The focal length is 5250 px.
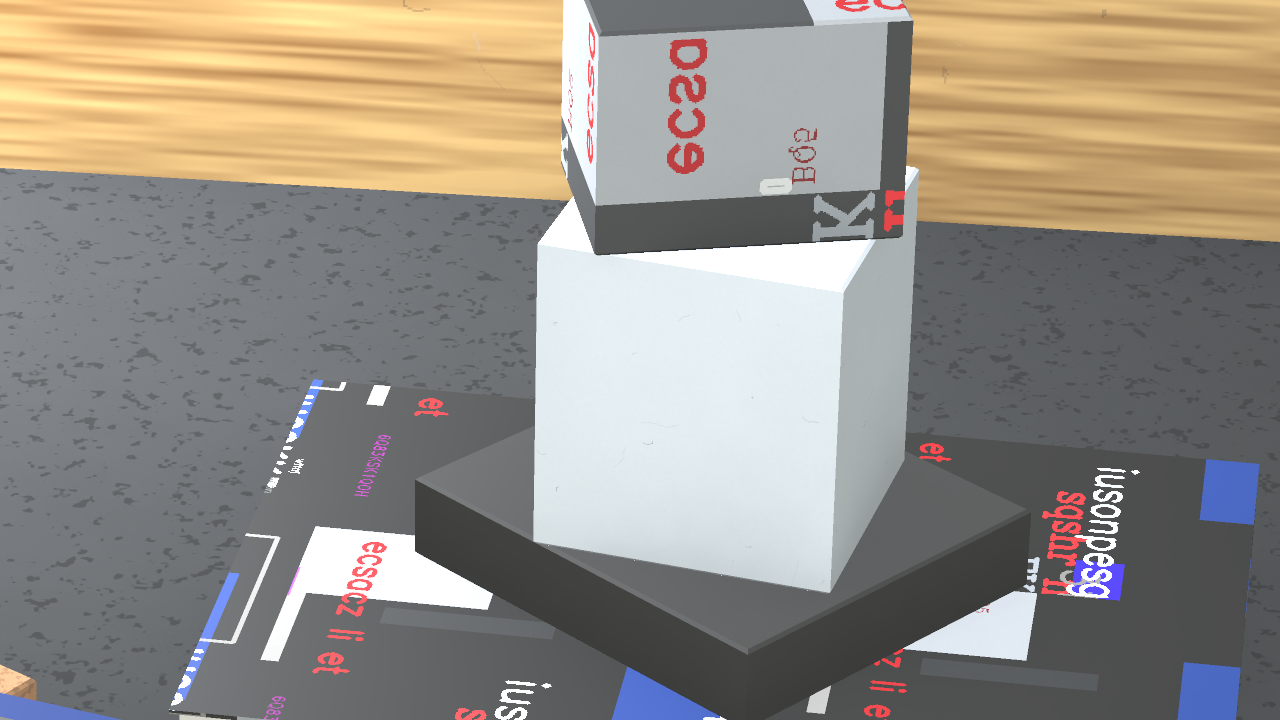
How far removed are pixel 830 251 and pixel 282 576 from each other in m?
0.16

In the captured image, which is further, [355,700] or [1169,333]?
[1169,333]

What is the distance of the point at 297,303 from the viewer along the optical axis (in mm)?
1410

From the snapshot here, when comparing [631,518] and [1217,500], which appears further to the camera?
[1217,500]

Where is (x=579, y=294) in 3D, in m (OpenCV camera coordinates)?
(-0.013, -0.015, 1.167)

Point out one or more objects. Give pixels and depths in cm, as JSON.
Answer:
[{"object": "box", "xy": [735, 121], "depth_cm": 114.8}]

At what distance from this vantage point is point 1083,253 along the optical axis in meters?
1.45

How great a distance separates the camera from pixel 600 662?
1.20m

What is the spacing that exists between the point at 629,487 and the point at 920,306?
0.25 meters

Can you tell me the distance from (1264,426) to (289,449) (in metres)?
0.26

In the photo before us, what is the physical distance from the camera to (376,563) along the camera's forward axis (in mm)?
1233

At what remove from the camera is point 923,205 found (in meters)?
1.46

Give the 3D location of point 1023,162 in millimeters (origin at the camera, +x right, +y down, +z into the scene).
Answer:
(106, -55, 1452)

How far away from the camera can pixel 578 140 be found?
3.839 feet

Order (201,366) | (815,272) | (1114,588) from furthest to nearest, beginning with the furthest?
1. (201,366)
2. (1114,588)
3. (815,272)

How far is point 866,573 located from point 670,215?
9.9 cm

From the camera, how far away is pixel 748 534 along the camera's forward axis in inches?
46.53

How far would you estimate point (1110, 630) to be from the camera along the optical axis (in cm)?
121.3
